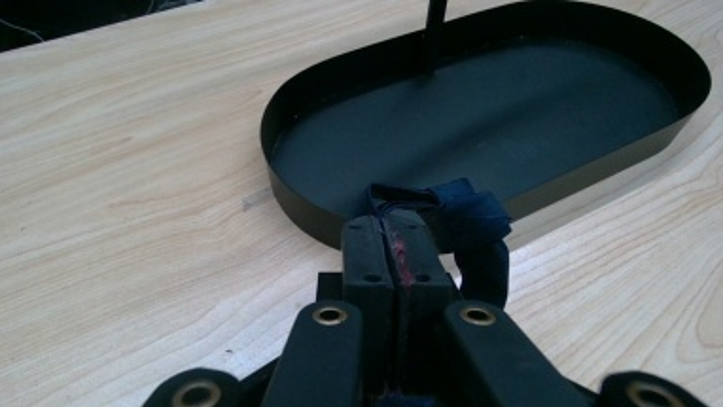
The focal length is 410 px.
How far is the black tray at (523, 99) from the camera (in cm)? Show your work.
Real size ≈ 28.5 cm
Edges: (270, 164), (706, 69)
Size in the image = √((706 − 270)² + (164 − 69)²) = 446 px
Depth = focal length × real size / size in the image = 410 × 28.5 / 446 = 26.2 cm
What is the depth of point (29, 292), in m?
0.209
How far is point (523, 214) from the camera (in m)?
0.226
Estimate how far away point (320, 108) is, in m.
0.289
